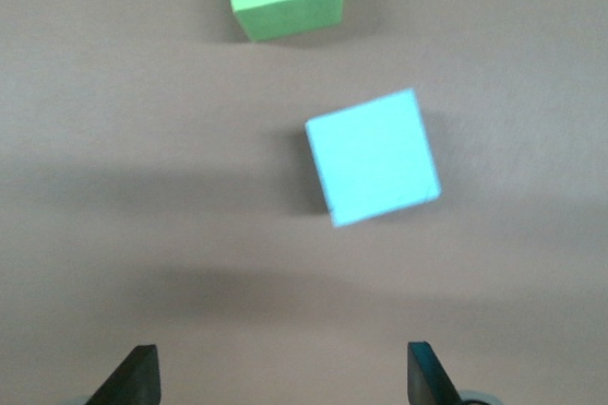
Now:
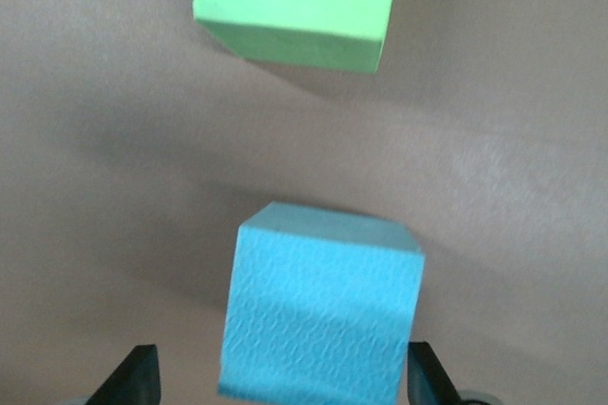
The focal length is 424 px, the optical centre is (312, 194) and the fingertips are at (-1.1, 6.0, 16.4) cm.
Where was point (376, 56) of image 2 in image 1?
[339, 5]
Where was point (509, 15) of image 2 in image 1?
out of view
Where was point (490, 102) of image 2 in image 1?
[417, 16]
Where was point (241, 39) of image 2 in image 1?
[259, 21]
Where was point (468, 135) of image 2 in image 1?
[411, 42]
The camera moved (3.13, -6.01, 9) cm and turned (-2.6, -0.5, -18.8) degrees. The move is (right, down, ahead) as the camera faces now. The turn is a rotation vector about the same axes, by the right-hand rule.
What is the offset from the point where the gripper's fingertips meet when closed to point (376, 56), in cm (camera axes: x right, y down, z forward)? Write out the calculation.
In image 1: (339, 5)
Lens distortion: small
Corrected for the turn = (339, 5) rotated by (2.6, 0.5, 18.8) degrees = (407, 2)
Shift in y = 2 - 56 = -54 px
Pixels from centre = 2 - 194 = -192 px
Depth = (focal length · move down - pixels from centre · move ahead) / shift = (424 · (-6.01) - (-192) · 9) / (-54) = (-2548.24 - (-1728)) / (-54) = -820.24 / (-54) = 15.2 cm
Right of the camera = (x - centre x) · depth / focal length = (376 - 312) · 15.2 / 424 = 2.3 cm
Down from the camera = (y - centre y) · depth / focal length = (56 - 194) · 15.2 / 424 = -4.9 cm
Offset = (right, down, depth) - fingertips = (2.3, -4.9, 15.2) - (-1.1, 6.0, 16.4) = (3.4, -10.9, -1.2) cm
If I closed now, would that point be between the fingertips? no
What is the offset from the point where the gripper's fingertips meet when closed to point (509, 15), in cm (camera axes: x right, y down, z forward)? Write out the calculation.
In image 1: out of view, so can't triangulate
Estimated depth ≈ 17.5 cm
Right of the camera = (x - centre x) · depth / focal length = (509 - 312) · 17.5 / 424 = 8.1 cm
Down from the camera = (y - centre y) · depth / focal length = (15 - 194) · 17.5 / 424 = -7.4 cm
Offset = (right, down, depth) - fingertips = (8.1, -7.4, 17.5) - (-1.1, 6.0, 16.4) = (9.2, -13.4, 1.1) cm
If I closed now, would that point be between the fingertips? no
